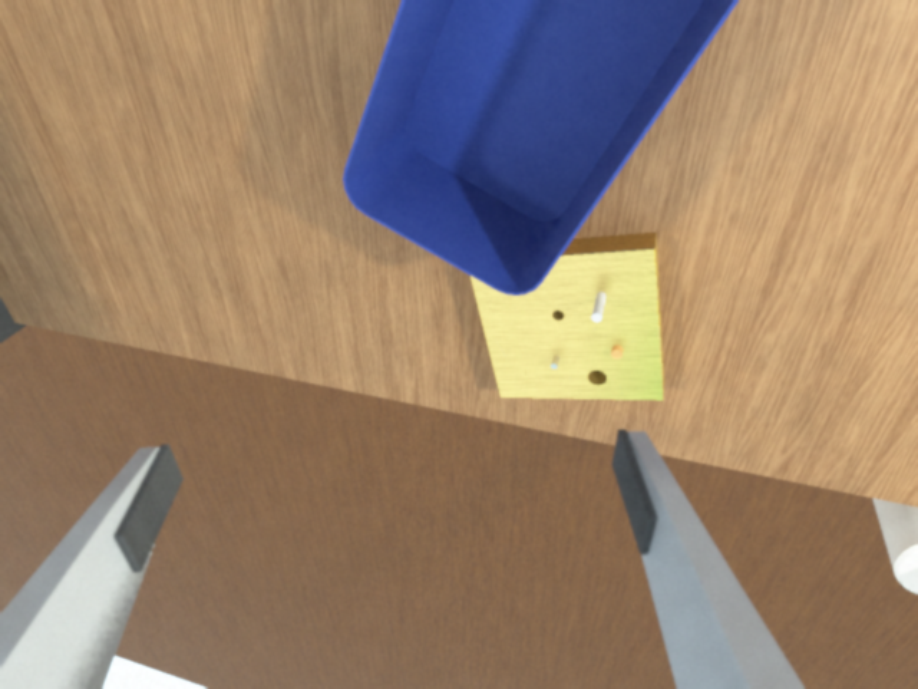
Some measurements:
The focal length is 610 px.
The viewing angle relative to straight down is 41 deg.
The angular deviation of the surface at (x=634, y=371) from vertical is 90 deg.
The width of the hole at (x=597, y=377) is 1.6cm.
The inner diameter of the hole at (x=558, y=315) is 1.0cm.
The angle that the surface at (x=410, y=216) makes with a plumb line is 0 deg.
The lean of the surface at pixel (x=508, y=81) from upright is 90 deg.
